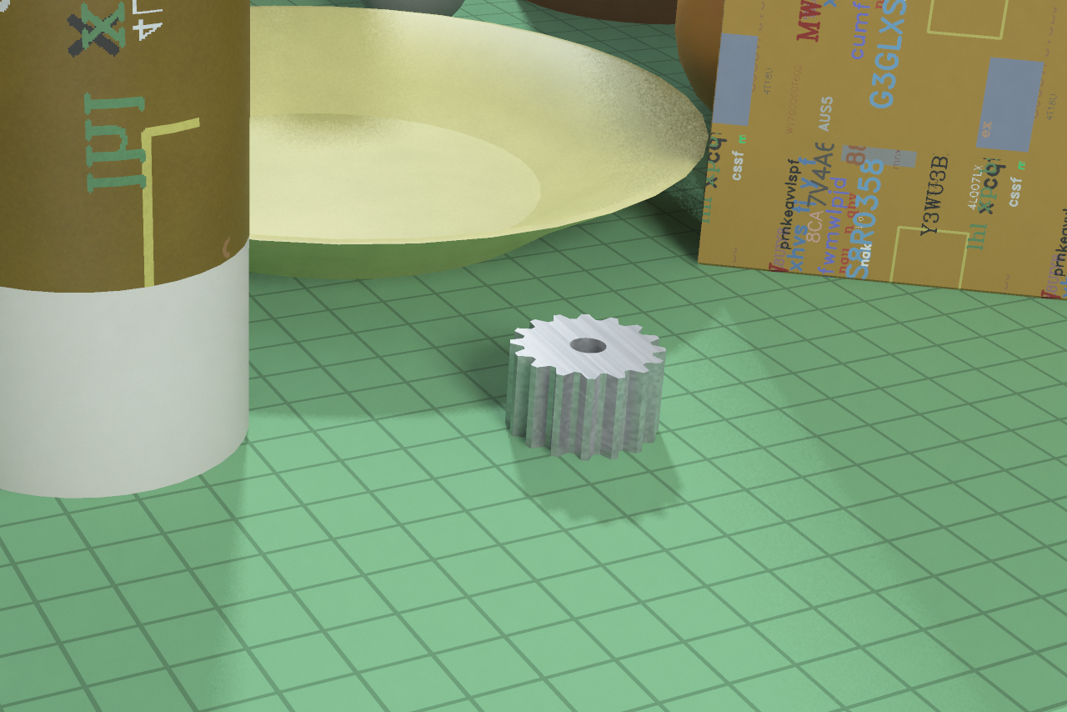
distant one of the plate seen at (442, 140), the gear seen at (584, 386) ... The plate.
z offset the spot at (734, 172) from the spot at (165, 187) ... 0.13 m.
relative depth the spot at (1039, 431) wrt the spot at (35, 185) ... 0.07 m.
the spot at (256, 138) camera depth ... 0.53 m.
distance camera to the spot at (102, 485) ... 0.35 m.
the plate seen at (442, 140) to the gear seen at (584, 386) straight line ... 0.18 m.
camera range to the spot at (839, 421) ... 0.40 m.
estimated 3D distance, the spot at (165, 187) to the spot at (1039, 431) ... 0.18 m.
